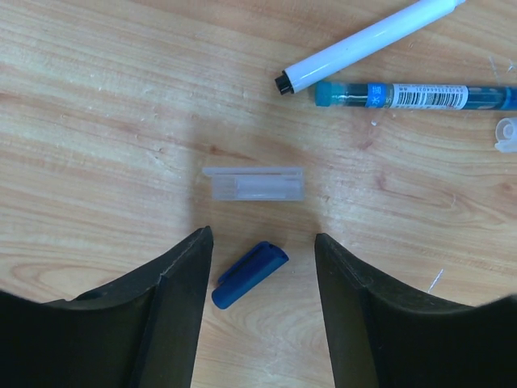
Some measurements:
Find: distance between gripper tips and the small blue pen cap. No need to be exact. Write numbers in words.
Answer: two centimetres
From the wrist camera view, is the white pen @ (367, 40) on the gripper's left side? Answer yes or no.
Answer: no
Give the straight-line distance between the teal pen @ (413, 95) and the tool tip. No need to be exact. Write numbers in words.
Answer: nine centimetres
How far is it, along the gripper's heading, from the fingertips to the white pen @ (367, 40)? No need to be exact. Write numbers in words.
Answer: four centimetres
